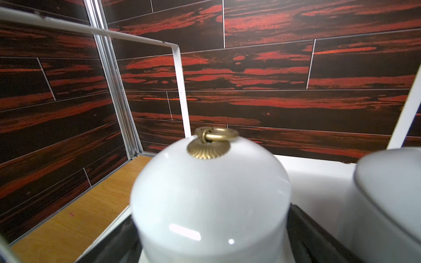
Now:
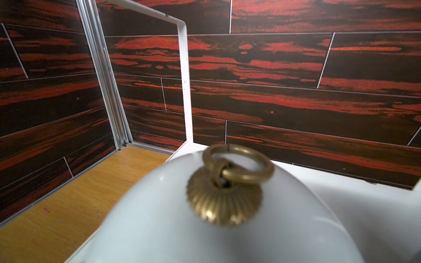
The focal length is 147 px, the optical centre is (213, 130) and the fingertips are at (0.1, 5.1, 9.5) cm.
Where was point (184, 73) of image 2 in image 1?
[180, 86]
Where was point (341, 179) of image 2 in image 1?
[321, 162]
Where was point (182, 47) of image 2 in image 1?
[177, 65]
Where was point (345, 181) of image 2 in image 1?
[324, 164]
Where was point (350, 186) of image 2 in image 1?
[327, 166]
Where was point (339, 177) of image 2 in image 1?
[320, 161]
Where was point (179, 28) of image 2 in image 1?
[174, 50]
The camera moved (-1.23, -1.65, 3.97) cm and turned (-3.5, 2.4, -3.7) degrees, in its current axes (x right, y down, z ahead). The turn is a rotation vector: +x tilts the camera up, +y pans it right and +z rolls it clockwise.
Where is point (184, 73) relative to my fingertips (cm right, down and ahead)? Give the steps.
Same point in image 1: (180, 86)
Lens distortion: small
Without the rotation = (180, 86) rotated by (3.5, -2.4, 3.7) degrees = (176, 73)
Shift in x = 176 − 184 = -8 px, too small to triangulate
Estimated depth ≈ 20.9 cm
Right of the camera ≈ -4.0 cm
Down from the camera ≈ -7.5 cm
Offset = (right, down, depth) − fingertips = (-4.0, -7.5, 20.9) − (0.1, 5.1, 9.5) = (-4.1, -12.6, 11.4) cm
Between the fingers? no
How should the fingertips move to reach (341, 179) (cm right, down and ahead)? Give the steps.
Same point in image 1: (321, 162)
Lens distortion: small
Without the rotation = (321, 162) rotated by (3.5, -2.4, 3.7) degrees = (309, 158)
Shift in x = 309 − 341 = -32 px
Pixels from centre = 309 − 213 = 96 px
Depth = (focal length × move right − pixels from centre × move ahead) / shift = (147 × (-1.23) − 96 × 3.97) / (-32) = (-180.81 − 381.12) / (-32) = -561.93 / (-32) = 17.6 cm
Right of the camera ≈ 15.4 cm
Down from the camera ≈ 5.5 cm
Offset = (right, down, depth) − fingertips = (15.4, 5.5, 17.6) − (0.1, 5.1, 9.5) = (15.3, 0.4, 8.1) cm
Between the fingers? no
